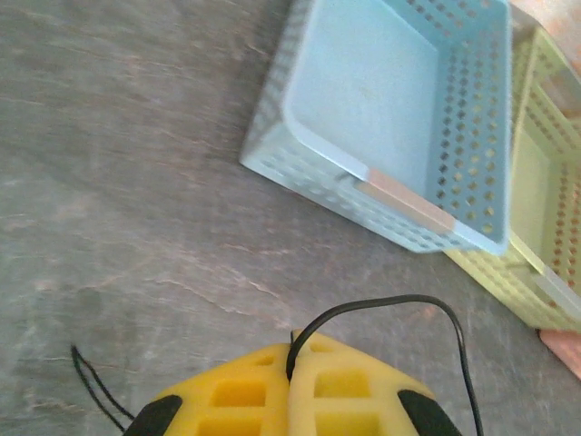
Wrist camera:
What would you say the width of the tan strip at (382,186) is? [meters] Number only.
0.015

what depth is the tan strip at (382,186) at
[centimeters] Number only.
21.4

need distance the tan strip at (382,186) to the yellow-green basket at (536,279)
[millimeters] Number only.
197

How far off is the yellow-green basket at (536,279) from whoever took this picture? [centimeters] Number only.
30.6

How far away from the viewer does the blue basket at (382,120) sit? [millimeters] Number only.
353

